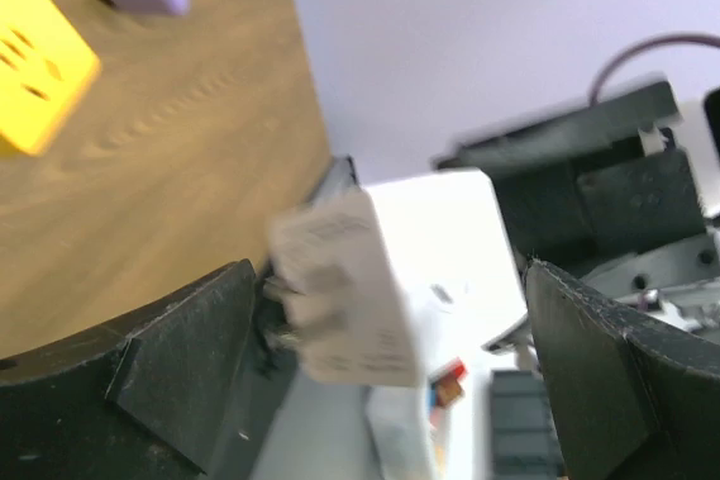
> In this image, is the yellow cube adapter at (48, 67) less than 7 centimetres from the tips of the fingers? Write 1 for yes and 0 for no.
0
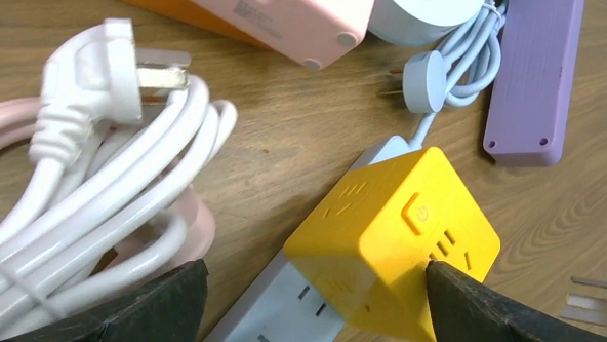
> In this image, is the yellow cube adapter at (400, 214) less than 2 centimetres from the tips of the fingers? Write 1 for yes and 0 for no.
0
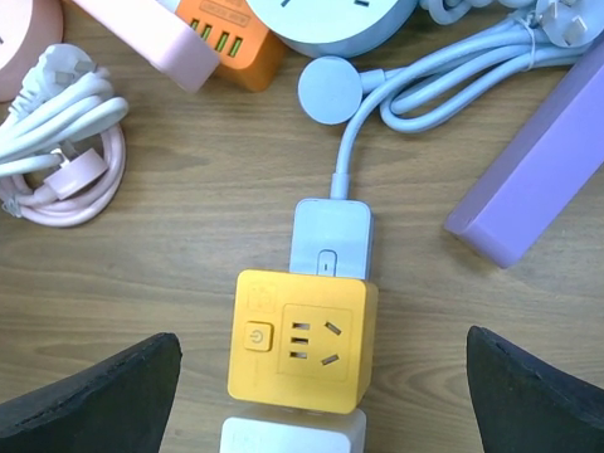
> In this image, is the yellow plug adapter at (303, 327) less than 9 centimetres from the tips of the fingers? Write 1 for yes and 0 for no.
1
